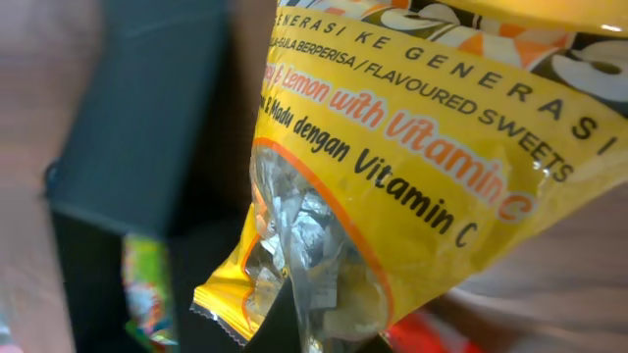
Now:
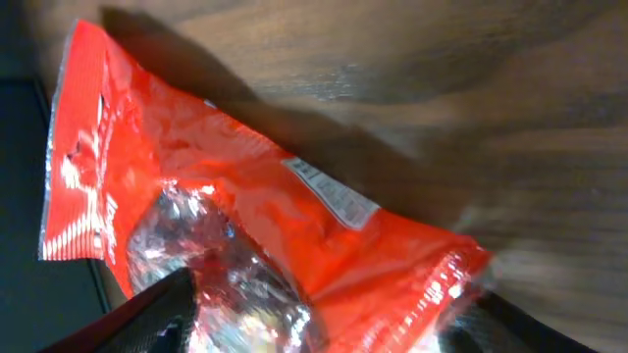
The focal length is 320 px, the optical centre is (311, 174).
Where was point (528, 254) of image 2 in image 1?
out of view
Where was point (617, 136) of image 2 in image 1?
[586, 339]
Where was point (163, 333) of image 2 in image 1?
on the gripper
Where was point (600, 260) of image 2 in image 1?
out of view
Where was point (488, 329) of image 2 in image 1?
on the gripper
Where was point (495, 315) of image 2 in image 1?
on the gripper
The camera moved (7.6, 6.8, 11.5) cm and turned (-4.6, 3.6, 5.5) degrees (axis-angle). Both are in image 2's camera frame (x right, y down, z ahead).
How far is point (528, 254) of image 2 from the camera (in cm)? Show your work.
Match in image 1: out of view, so can't triangulate
Depth by eye ≈ 8.3 cm
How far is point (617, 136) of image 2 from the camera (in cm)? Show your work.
Match in image 1: (586, 339)
Lens distortion: small
With the camera's turn undone = (586, 339) rotated by (4.6, -3.6, -5.5) degrees = (557, 277)
Disparity in y = 277 - 136 = 141 px
Pixels from centre = 277 - 174 = 103 px
Depth = (focal length * move down - pixels from centre * move ahead) / disparity = (320 * 6.8 - 103 * 11.5) / 141 = (2176 - 1184.5) / 141 = 991.5 / 141 = 7.0 cm
